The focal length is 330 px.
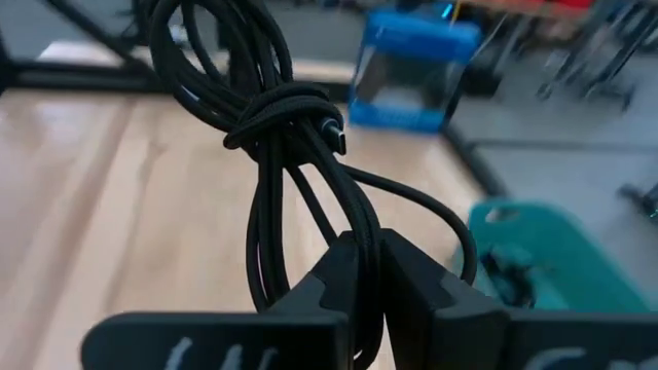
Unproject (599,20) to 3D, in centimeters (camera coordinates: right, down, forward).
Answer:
(239.3, -148.0, 292.8)

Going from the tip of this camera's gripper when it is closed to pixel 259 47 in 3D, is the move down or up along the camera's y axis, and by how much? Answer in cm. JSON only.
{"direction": "up", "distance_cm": 6.5}

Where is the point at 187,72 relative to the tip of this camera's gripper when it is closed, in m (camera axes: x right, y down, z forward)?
(-0.059, -0.057, 0.004)

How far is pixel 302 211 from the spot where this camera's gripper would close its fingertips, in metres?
0.321

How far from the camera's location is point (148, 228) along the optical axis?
368mm

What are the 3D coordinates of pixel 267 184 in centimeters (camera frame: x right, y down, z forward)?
(-2.0, -0.1, 11.0)

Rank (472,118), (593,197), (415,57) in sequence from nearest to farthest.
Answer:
(415,57)
(593,197)
(472,118)

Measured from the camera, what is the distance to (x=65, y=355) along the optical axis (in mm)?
269

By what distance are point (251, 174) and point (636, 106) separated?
4146mm

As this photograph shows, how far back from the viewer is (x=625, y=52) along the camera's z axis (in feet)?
9.724

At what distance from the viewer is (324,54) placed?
102.56 inches

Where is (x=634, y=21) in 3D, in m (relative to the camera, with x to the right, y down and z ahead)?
(2.648, -1.441, 2.879)

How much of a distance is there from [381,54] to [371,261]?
0.489 m

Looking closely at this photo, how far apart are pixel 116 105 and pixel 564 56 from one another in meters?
3.946

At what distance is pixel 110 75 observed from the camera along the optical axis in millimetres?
546

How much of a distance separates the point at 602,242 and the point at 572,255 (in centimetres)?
172.1

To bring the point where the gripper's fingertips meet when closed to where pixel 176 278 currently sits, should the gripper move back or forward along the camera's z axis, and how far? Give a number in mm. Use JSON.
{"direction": "forward", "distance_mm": 223}

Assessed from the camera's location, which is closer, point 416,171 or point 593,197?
point 416,171

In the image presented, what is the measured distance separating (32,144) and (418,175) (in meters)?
0.537

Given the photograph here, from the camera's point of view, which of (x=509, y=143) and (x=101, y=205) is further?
(x=509, y=143)

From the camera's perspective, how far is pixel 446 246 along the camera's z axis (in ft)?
1.399

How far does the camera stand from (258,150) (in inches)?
4.36

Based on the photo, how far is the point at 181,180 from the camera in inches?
16.89

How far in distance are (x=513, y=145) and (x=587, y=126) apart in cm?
97.1

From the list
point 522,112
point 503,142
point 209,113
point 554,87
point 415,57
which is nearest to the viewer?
point 209,113

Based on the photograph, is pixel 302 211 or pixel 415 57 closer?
pixel 302 211

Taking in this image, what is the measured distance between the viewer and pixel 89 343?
0.036m
